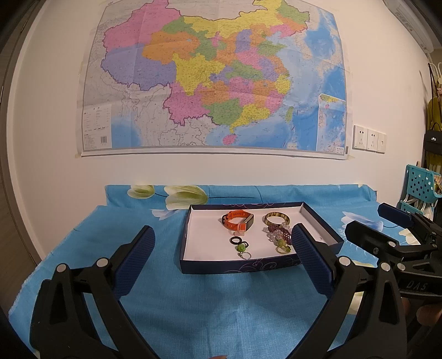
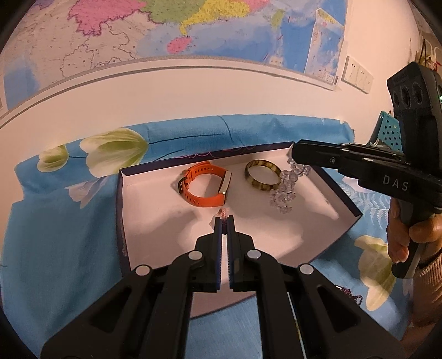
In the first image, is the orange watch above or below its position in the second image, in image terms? below
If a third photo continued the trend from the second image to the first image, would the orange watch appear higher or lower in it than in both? lower
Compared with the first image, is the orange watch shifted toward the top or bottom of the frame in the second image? top
